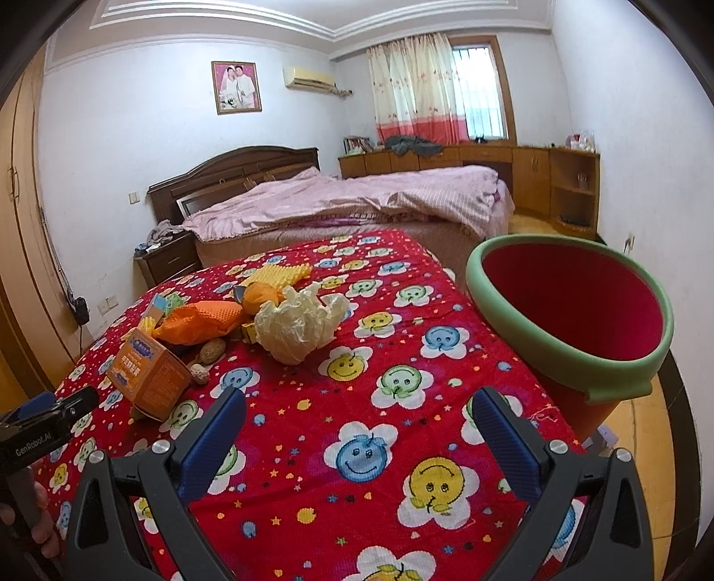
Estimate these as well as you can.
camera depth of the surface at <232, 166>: 2.1 m.
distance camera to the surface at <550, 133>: 2.1 m.
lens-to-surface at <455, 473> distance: 0.1 m.
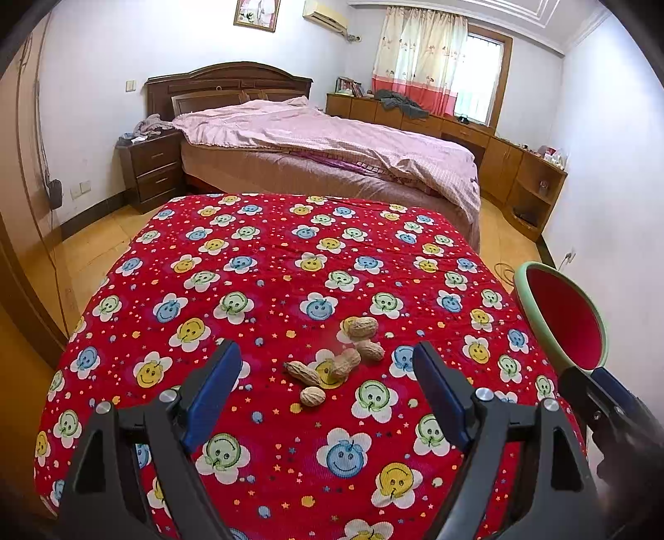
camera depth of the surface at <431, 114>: 2.6 m.
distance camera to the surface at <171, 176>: 1.5 m.
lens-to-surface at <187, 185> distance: 1.6 m.
